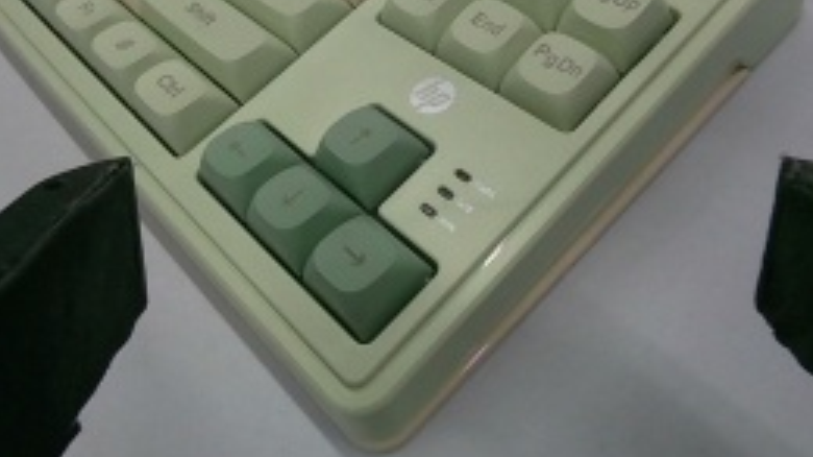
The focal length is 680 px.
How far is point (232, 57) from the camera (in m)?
0.16
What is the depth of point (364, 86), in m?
0.15
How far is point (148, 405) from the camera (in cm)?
14.1
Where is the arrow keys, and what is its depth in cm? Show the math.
Pixel: (311, 211)
Endpoints: (268, 245), (325, 182)
Apparent size = √((325 − 268)² + (245 − 182)²) = 85 px
Actual size ≈ 1.6 cm
Distance from the camera = focal length × actual size ÷ apparent size = 680 × 1.6 ÷ 85 = 12.8 cm
